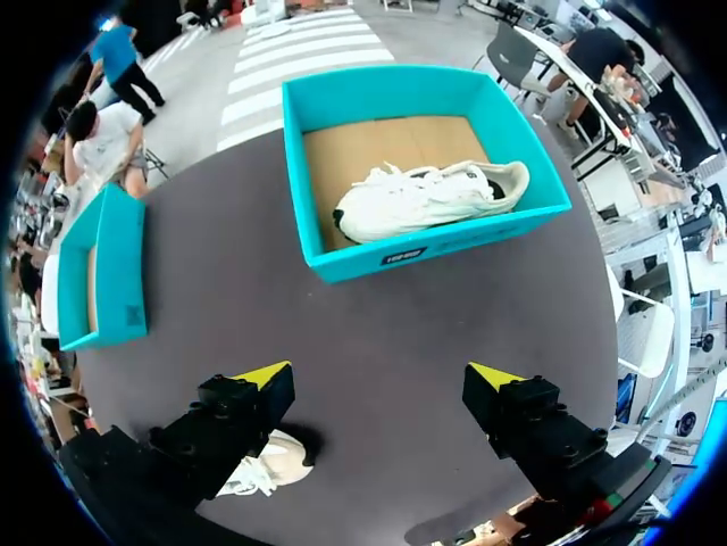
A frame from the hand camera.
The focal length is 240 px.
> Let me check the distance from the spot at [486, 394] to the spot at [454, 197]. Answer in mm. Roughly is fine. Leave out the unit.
256
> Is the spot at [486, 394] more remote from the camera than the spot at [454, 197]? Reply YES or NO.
NO
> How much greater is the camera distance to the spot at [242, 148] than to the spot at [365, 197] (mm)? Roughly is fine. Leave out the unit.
72
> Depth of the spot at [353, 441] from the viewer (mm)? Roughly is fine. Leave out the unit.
320
